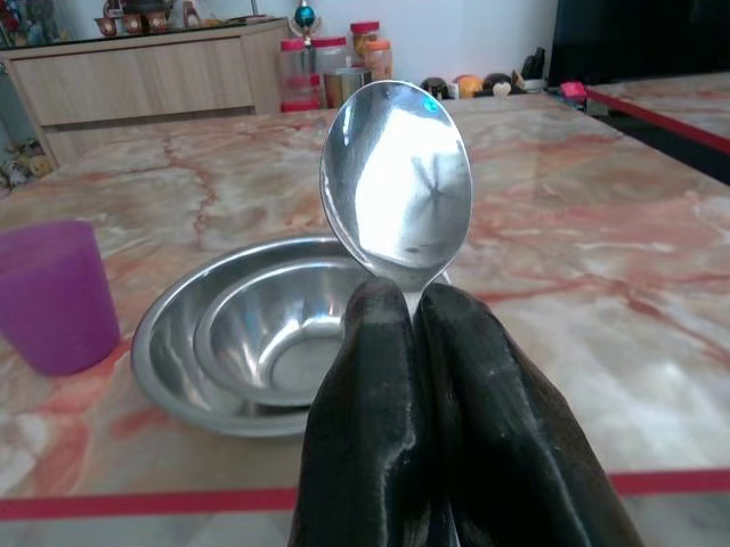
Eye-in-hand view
Give me the range from the camera to the point at (107, 117).
A: 395.6 centimetres B: 203.2 centimetres C: 53.7 centimetres D: 104.4 centimetres
-> D: 104.4 centimetres
The point at (302, 59) closer than 200 centimetres to the lens?
A: No B: Yes
-> B: Yes
How far apart are the point at (302, 59) and the point at (416, 258) in real space, point to point?
A: 67.6 centimetres B: 125.0 centimetres C: 231.3 centimetres
-> B: 125.0 centimetres
Who is nearer to the camera, the point at (194, 17) or the point at (416, 258)?
A: the point at (416, 258) B: the point at (194, 17)
-> A: the point at (416, 258)
